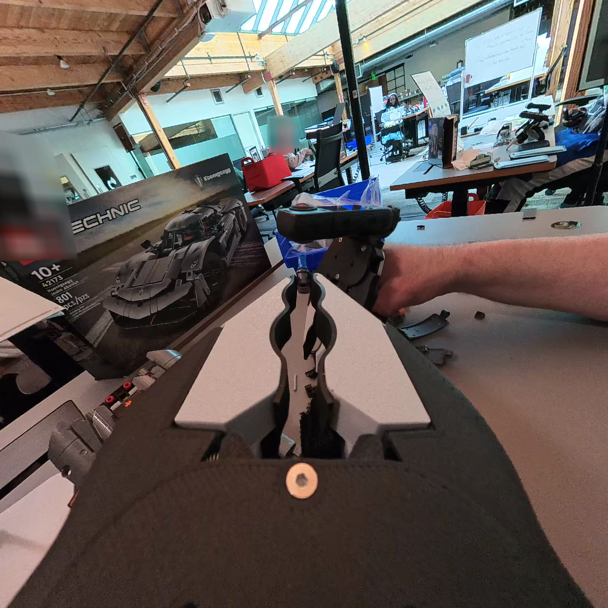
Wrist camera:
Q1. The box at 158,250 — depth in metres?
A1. 0.44

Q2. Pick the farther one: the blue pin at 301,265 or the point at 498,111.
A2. point at 498,111

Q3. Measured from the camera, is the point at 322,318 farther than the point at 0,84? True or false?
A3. false

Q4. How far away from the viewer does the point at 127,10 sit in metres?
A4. 3.58

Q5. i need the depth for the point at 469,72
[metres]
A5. 4.17

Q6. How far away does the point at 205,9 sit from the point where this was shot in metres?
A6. 3.27

